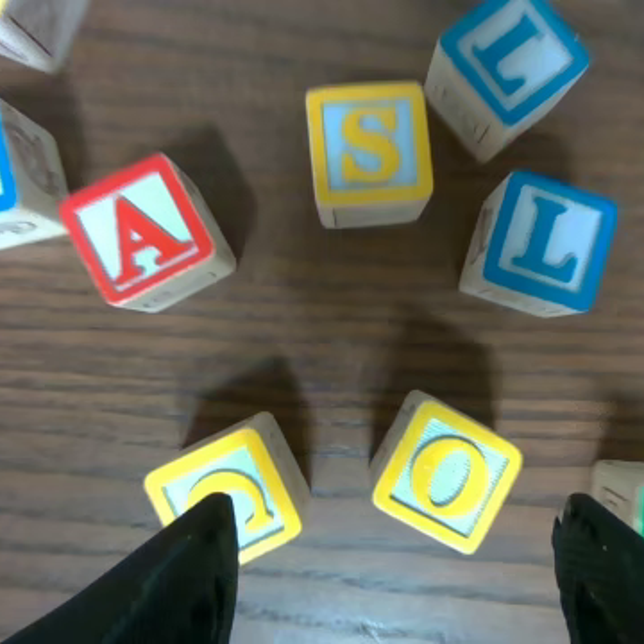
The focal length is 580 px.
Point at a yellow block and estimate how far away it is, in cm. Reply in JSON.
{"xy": [446, 464], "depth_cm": 14.3}
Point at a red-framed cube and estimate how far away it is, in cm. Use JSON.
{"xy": [156, 253], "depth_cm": 14.0}
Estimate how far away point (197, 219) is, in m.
0.141
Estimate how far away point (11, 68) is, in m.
0.168
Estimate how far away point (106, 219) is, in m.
0.140
